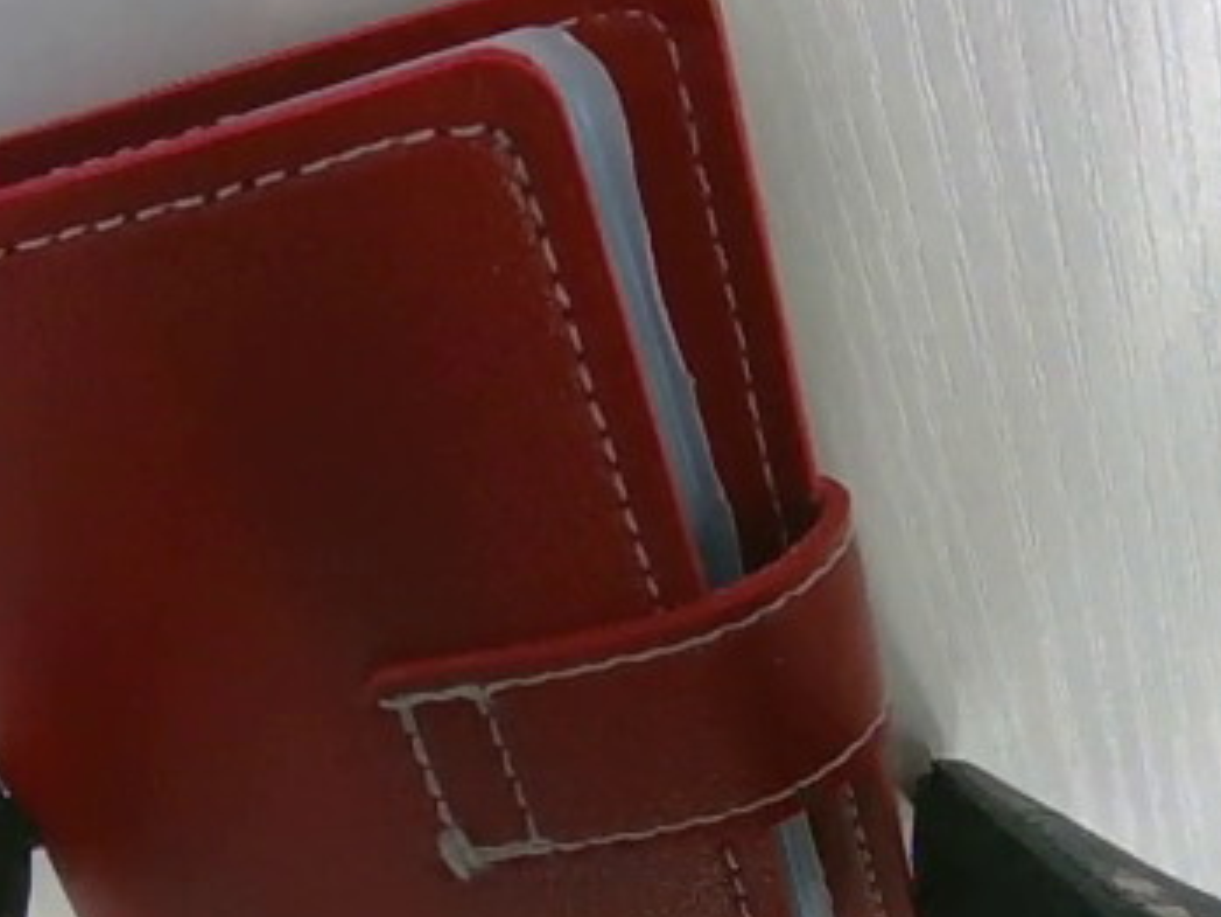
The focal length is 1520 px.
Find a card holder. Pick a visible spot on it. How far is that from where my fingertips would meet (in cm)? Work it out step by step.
Where the fingertips would meet: at (466, 796), depth ~ 14.9 cm
Card holder: at (208, 390), depth ~ 10.6 cm
Ahead = object depth - fingertip depth = 10.6 - 14.9 = -4.3 cm
Right of the fingertips ~ -1.7 cm
Down from the fingertips ~ -3.4 cm
Straight-line distance = sqrt(ahead**2 + right**2 + down**2) = sqrt((-4.3)**2 + (-1.7)**2 + (-3.4)**2) = 5.7 cm
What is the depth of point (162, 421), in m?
0.108
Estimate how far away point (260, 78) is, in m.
0.115
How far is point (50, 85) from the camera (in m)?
0.118
